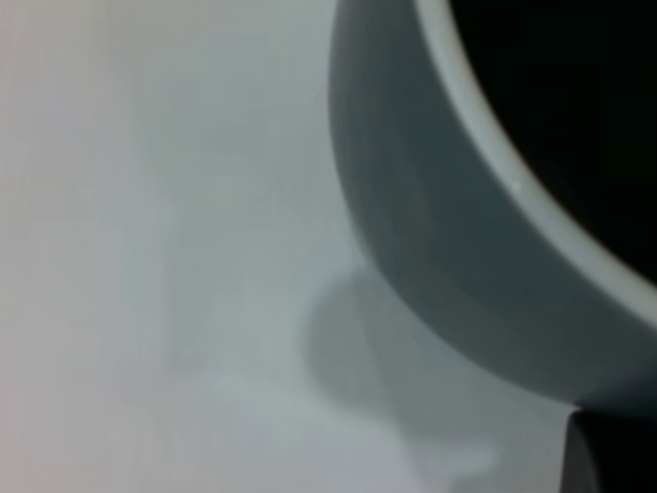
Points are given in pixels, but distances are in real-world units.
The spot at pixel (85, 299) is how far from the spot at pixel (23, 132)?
It's about 3.5 cm.

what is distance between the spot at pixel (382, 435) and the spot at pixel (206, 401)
I'd say 3.5 cm.

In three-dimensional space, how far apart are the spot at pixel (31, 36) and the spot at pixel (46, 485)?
About 8.8 cm, straight-line.

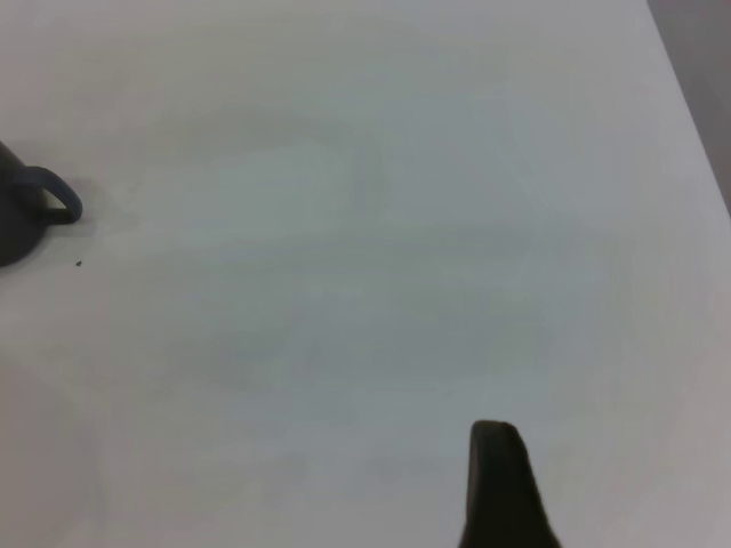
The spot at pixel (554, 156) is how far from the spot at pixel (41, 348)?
It's about 44.2 cm.

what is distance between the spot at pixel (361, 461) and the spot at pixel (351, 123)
I'd say 30.6 cm.

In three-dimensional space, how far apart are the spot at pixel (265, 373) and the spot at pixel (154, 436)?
About 8.6 cm, straight-line.

